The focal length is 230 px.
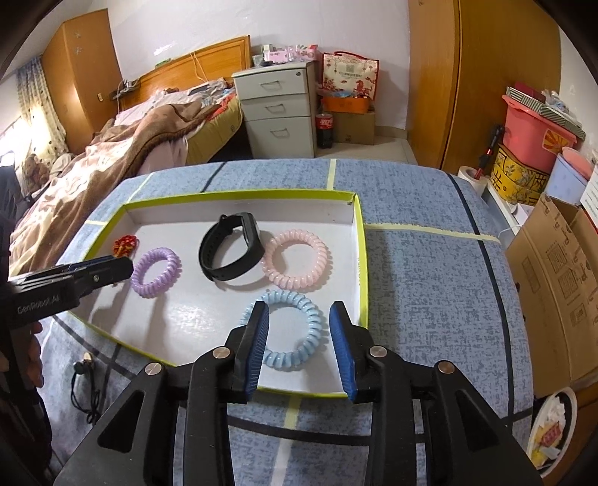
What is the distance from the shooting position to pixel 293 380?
0.403 feet

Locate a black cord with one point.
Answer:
(84, 365)

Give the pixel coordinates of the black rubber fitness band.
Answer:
(232, 245)

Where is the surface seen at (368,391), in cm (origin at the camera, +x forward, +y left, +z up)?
(6.3, -2.4, -4.7)

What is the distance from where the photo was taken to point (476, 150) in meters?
0.64

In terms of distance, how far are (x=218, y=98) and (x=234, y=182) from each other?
126.9 centimetres

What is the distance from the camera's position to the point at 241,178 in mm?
267

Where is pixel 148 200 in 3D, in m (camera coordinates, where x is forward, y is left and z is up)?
(0.220, 0.170, 0.058)

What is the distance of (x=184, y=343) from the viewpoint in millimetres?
142

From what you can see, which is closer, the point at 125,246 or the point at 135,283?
the point at 135,283

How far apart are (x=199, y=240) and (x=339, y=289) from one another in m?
0.14

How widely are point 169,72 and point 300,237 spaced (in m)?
2.01

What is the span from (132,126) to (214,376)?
59.80 inches

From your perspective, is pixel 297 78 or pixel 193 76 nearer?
pixel 297 78

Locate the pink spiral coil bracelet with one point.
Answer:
[295,260]

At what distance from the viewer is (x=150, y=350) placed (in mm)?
139

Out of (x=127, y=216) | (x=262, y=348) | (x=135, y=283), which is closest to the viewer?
(x=262, y=348)

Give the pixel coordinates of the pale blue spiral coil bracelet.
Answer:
(286, 331)

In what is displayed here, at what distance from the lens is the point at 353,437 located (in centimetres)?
9.6

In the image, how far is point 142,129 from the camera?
2.038 feet

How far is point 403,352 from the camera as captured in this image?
0.411ft
